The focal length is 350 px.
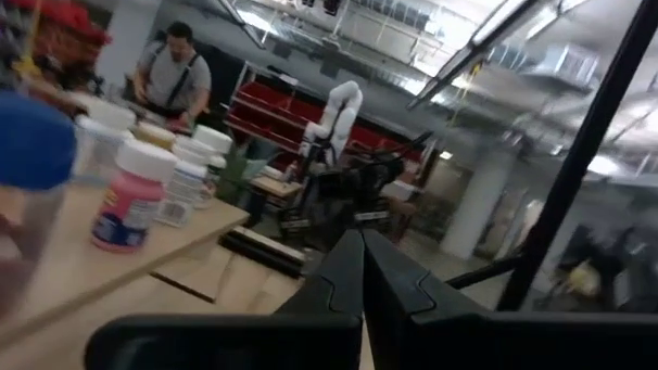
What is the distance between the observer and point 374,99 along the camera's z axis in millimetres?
4659

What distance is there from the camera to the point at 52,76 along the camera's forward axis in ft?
7.517

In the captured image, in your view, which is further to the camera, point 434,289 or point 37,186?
point 37,186

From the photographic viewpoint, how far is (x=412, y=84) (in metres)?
4.576

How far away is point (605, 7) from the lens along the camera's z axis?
9.563 ft

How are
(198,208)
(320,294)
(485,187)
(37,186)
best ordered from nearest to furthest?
1. (320,294)
2. (37,186)
3. (198,208)
4. (485,187)

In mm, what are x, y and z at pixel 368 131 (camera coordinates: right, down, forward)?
(532, -710, 4710)

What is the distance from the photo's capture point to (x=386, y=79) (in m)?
4.608

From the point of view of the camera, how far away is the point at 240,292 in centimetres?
59.3

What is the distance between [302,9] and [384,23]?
1040 millimetres

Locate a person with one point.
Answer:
[174,71]

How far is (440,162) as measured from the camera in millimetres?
4702

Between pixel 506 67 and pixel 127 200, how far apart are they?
4299 mm

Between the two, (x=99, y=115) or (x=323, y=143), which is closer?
(x=99, y=115)

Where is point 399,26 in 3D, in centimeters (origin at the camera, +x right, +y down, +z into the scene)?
(83.3, -188.0, 416.5)

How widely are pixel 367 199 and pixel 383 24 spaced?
4.190m

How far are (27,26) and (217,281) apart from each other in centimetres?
376.1

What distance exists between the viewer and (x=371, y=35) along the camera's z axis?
427.2cm
